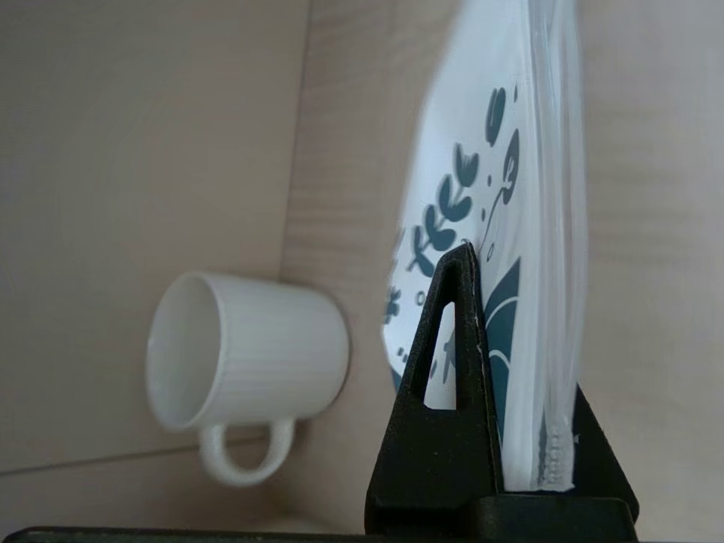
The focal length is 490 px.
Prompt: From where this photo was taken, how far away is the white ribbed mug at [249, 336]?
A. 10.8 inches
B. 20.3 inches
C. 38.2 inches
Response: A.

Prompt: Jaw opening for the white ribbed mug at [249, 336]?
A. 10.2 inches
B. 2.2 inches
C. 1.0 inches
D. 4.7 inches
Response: D.

